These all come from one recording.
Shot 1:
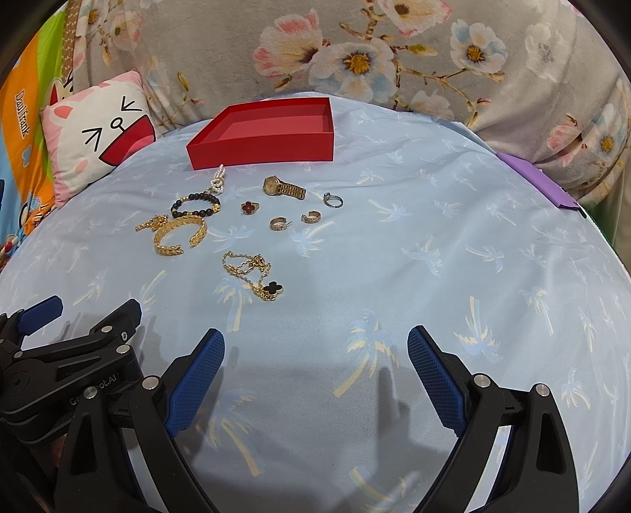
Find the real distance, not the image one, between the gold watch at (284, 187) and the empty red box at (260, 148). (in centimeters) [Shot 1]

approximately 11.6 centimetres

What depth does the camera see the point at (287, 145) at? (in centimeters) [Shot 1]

approximately 33.5 centimetres

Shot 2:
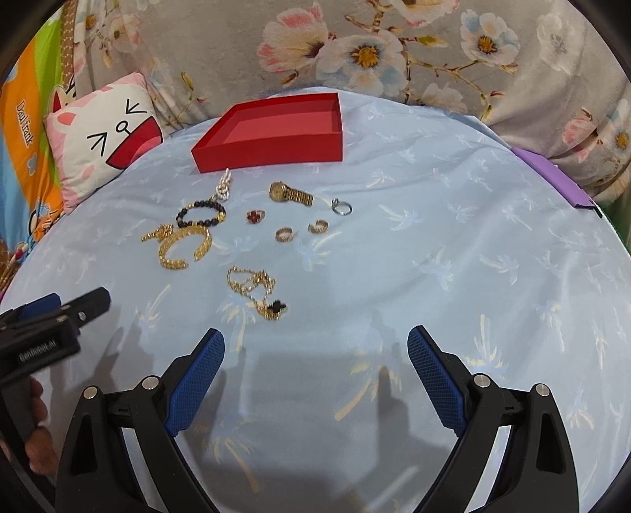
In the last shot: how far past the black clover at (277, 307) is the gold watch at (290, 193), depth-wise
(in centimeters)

approximately 9.7 centimetres

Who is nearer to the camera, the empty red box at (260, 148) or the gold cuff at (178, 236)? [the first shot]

the gold cuff

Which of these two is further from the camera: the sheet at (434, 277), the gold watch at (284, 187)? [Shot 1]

the gold watch

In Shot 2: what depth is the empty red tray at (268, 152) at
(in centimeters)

approximately 33.3 centimetres

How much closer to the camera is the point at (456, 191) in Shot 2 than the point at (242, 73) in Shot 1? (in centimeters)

19.4 centimetres

